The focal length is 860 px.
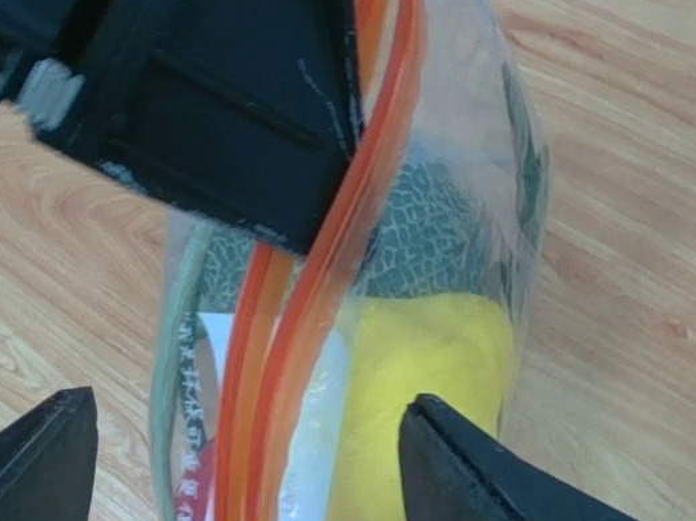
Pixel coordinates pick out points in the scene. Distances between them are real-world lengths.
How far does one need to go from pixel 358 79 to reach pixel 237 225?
3.8 cm

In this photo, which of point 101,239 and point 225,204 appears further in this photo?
point 101,239

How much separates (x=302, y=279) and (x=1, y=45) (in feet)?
0.272

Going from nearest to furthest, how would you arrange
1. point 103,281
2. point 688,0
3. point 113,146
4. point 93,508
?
point 113,146 → point 93,508 → point 103,281 → point 688,0

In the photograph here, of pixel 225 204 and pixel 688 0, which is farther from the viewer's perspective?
pixel 688 0

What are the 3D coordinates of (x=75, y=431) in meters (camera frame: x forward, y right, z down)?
(0.126, -0.042, 0.026)

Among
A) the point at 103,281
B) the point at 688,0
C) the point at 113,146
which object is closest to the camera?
the point at 113,146

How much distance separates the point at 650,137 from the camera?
1.401 feet

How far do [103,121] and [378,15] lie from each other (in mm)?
71

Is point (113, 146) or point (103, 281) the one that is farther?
point (103, 281)

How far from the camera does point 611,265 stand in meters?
0.408

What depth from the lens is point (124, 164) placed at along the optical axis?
15.7 cm

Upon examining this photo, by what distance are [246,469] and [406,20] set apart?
10.6 cm

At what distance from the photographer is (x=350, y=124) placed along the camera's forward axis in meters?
0.183

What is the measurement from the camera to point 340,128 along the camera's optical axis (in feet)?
0.600

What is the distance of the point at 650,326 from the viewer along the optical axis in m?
0.397

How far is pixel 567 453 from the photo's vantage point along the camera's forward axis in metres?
0.381

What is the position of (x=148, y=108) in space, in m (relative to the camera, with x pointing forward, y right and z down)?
(0.160, -0.038, -0.029)

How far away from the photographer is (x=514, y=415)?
0.388 meters

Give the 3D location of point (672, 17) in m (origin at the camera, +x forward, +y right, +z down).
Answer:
(0.447, 0.156, -0.118)

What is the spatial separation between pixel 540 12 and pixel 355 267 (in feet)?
0.988

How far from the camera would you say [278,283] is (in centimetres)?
19.6

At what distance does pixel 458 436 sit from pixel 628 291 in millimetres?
303
